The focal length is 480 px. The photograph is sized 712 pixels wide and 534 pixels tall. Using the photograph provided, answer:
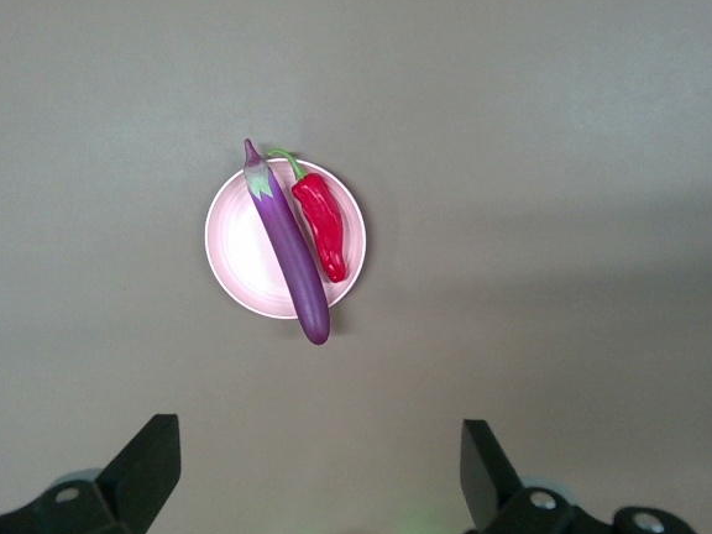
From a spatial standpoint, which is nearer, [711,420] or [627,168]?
[627,168]

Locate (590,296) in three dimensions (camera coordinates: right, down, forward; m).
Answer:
(0.298, 0.037, 0.610)

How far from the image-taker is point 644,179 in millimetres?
580

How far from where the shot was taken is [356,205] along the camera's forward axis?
22.53 inches

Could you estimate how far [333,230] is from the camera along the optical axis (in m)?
0.56

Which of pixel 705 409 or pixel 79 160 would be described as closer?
pixel 79 160

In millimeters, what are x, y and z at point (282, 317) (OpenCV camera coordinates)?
(-93, 63, 603)

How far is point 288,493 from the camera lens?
2.231 ft

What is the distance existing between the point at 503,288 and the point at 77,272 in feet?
1.83

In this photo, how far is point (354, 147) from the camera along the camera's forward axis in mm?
585

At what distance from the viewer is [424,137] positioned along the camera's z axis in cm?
58.0

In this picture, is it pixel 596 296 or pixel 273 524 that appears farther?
pixel 273 524

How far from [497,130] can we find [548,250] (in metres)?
0.16

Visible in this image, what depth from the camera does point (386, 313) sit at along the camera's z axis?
2.045 feet

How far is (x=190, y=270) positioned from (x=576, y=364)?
519 millimetres

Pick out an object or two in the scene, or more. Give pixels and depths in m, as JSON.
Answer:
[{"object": "purple eggplant", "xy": [288, 246], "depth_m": 0.550}, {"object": "red chili pepper", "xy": [322, 223], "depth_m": 0.561}, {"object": "pale pink plate", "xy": [239, 244], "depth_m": 0.601}]

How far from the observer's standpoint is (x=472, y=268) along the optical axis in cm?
60.9

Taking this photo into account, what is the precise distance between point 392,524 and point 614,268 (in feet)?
1.53
